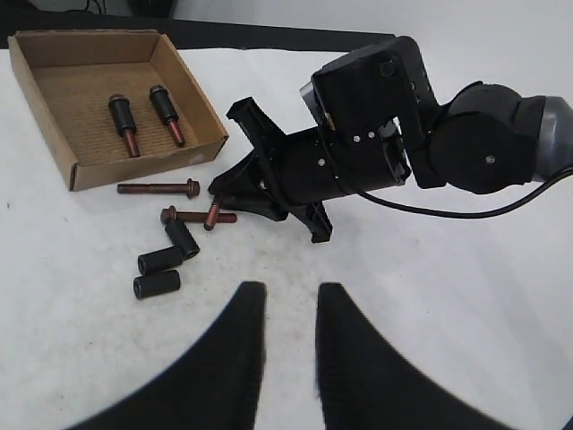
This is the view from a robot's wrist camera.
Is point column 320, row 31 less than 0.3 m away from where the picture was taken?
No

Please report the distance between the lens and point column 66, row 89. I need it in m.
0.441 m

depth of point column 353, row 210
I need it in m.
0.531 m

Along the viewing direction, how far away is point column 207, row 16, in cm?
138.5 cm

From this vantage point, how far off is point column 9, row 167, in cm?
37.2 cm

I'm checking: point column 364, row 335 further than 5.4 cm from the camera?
Yes

